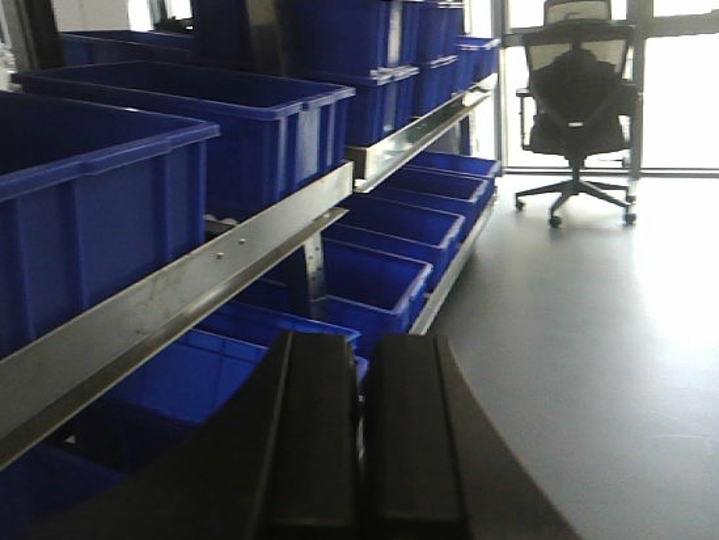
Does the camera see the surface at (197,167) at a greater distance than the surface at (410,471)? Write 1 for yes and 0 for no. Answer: 1
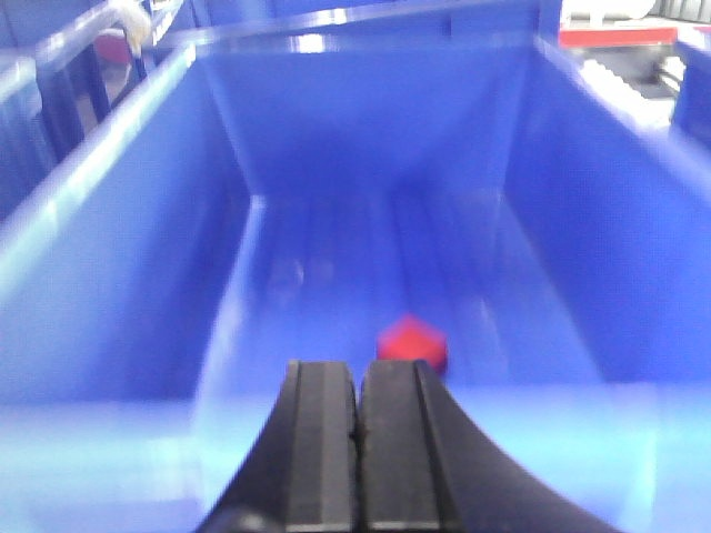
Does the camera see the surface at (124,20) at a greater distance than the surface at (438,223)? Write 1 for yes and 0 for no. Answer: 1
